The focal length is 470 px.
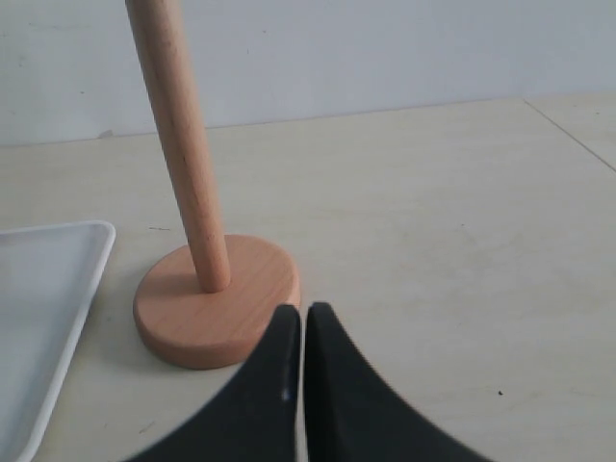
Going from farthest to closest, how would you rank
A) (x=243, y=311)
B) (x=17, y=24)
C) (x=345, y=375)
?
(x=17, y=24)
(x=243, y=311)
(x=345, y=375)

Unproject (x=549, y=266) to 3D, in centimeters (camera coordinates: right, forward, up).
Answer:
(19.8, 39.0, -4.5)

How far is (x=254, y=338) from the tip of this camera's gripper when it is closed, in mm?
216

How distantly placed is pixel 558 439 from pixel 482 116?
45.9 centimetres

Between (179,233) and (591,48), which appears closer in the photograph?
(179,233)

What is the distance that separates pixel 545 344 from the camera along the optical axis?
32.7 cm

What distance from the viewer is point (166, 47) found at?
0.245 meters

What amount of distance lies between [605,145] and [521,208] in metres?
0.178

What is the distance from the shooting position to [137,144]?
0.646 m

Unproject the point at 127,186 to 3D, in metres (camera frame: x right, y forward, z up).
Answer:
(-0.207, 0.552, 0.028)

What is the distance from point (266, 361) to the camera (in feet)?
0.287

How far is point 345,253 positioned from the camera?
42.1cm

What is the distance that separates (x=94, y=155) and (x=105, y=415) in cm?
40.8

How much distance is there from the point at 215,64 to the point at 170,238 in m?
0.272

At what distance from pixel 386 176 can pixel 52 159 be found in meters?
0.432

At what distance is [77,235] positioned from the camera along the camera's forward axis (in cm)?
46.8

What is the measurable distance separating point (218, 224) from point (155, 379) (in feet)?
0.372

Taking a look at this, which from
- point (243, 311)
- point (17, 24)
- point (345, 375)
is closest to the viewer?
point (345, 375)

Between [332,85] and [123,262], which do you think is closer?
[123,262]

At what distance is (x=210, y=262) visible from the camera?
1.139 ft

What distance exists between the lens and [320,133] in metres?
0.636

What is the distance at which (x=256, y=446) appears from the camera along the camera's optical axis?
6.1 cm

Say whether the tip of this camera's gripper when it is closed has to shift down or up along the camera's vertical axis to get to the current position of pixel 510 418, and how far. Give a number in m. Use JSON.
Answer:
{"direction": "down", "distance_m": 0.091}

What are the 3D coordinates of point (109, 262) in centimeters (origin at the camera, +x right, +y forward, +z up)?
(-18.0, 43.6, -4.7)

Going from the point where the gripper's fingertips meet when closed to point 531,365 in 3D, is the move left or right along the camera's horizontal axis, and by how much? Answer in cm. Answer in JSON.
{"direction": "right", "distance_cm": 14.8}

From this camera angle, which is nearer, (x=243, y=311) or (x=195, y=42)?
(x=243, y=311)

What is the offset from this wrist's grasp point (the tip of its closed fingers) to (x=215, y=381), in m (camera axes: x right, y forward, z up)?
(-0.061, 0.200, -0.083)
